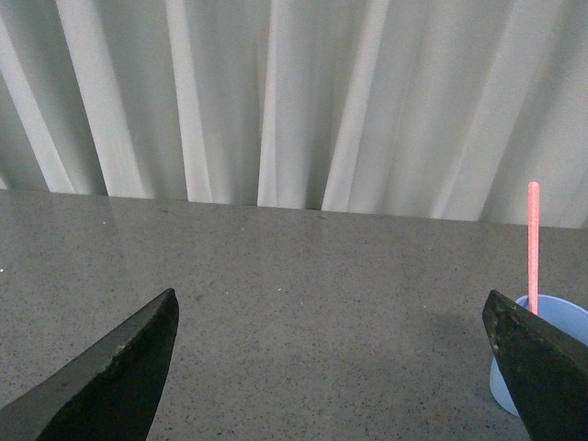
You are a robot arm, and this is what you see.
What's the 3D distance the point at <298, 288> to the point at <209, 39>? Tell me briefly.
Estimated: 37.3 cm.
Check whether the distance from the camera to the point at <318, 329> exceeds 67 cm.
no
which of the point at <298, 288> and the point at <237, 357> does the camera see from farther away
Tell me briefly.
The point at <298, 288> is farther.
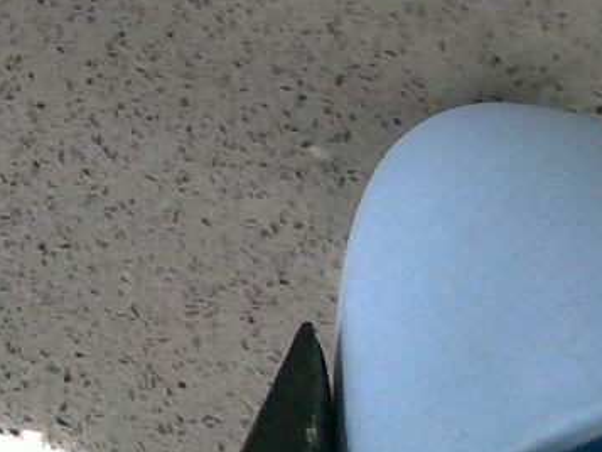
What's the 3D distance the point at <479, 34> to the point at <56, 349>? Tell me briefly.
Estimated: 13.9 cm.
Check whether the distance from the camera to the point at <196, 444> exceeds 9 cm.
yes
